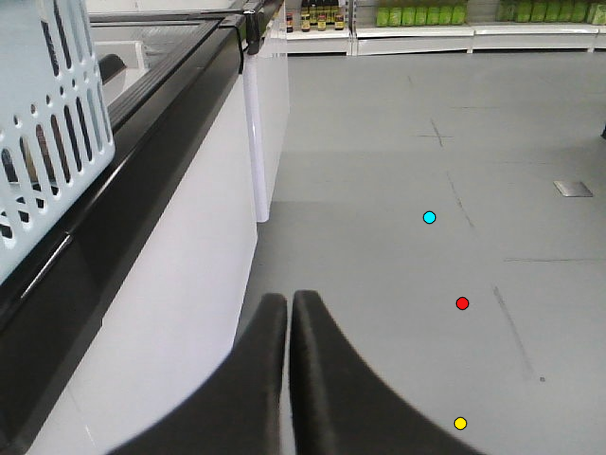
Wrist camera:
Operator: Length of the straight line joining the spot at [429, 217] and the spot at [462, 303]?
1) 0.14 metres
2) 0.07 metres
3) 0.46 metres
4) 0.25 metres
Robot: 3) 0.46 metres
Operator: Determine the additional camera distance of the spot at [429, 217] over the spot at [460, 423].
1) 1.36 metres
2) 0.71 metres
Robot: 2) 0.71 metres
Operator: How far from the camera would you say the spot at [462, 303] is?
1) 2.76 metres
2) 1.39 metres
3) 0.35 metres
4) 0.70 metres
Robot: 2) 1.39 metres
